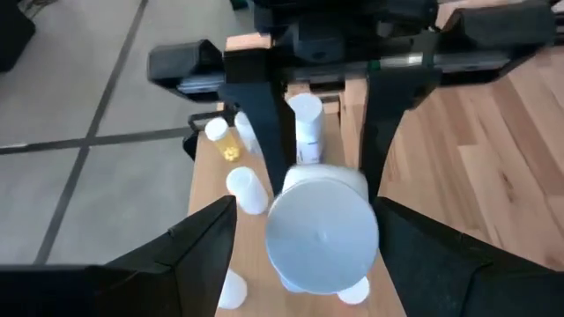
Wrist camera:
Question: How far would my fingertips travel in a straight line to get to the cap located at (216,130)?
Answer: 24.2cm.

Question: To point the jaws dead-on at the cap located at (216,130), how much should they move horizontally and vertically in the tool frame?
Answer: Left: 8.9cm and down: 2.4cm.

